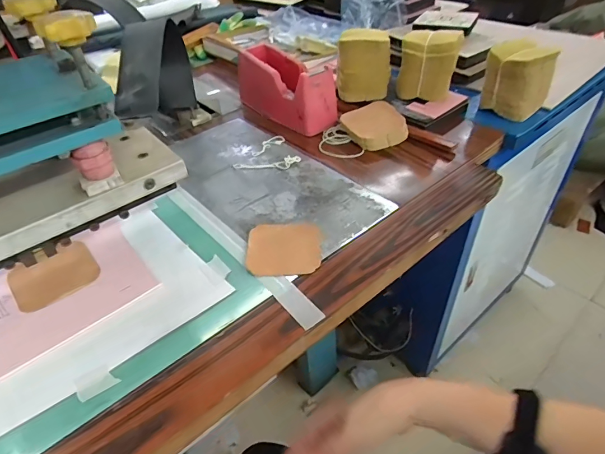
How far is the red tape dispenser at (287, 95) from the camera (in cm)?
67.5
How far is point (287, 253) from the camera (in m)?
0.444
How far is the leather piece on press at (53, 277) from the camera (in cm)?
43.4
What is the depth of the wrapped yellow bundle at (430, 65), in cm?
64.0
